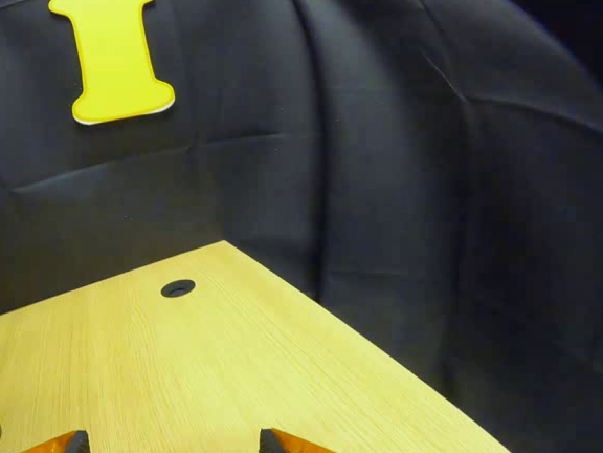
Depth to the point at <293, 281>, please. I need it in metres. Roughly 0.693 m from the viewpoint.
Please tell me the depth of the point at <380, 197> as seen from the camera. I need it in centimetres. About 57.5 cm.
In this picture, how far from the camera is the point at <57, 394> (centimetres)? The depth is 22.7 cm.
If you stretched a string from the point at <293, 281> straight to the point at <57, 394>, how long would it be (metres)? Straight line: 0.515 m.
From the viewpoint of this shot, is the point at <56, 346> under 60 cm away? yes
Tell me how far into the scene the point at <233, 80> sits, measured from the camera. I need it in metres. Looks like 0.543 m.
